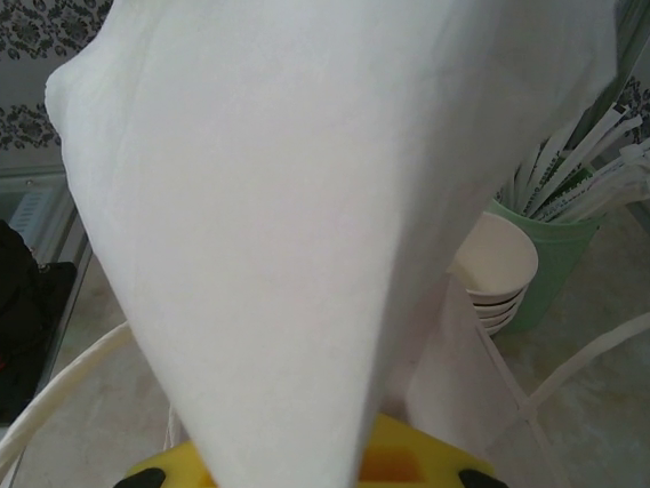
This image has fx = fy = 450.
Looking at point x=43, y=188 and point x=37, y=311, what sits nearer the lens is point x=37, y=311.
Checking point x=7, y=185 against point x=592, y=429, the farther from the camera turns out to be point x=7, y=185.
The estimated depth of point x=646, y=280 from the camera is 52.2 cm.
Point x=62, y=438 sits 40.1 cm from the camera.
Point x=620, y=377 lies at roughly 44.0 cm from the camera.
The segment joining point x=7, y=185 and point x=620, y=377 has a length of 82.3 cm.
